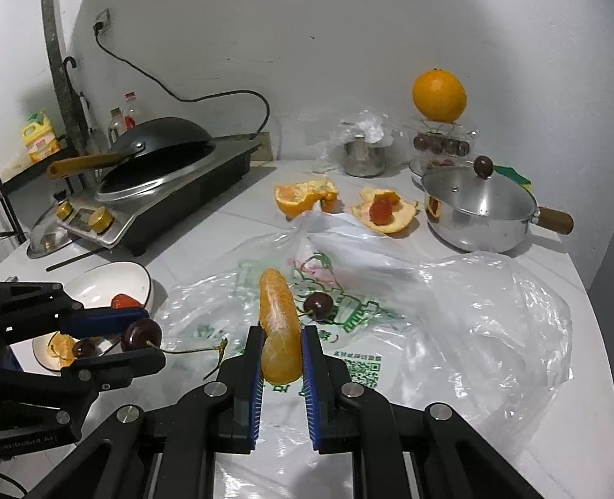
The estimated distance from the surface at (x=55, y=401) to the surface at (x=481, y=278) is 25cm.
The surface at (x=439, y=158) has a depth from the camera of 45cm.
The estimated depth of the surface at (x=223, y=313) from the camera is 29cm.
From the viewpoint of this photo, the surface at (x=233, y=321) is 28cm away.
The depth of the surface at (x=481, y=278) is 17cm.
